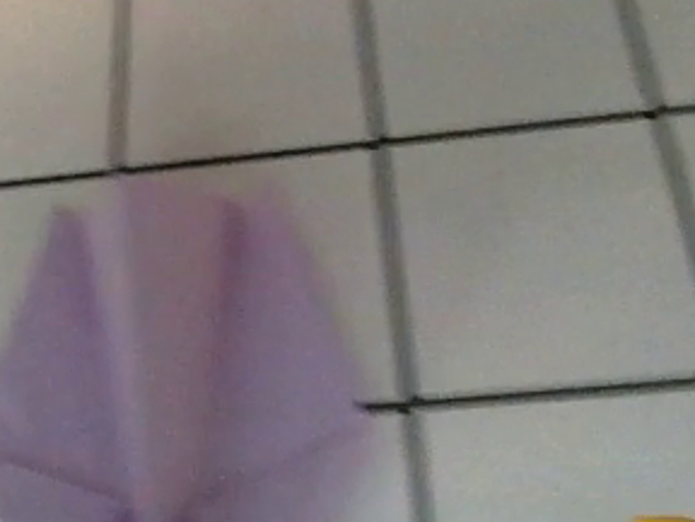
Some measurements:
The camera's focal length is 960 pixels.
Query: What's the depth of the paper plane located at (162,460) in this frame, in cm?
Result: about 30.6 cm
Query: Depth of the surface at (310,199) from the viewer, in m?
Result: about 0.347 m
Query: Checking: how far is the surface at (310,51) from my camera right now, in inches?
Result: about 14.8 in
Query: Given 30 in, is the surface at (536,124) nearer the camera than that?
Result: yes
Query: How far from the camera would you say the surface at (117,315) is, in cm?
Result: about 33.0 cm
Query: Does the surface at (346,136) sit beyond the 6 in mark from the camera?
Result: yes
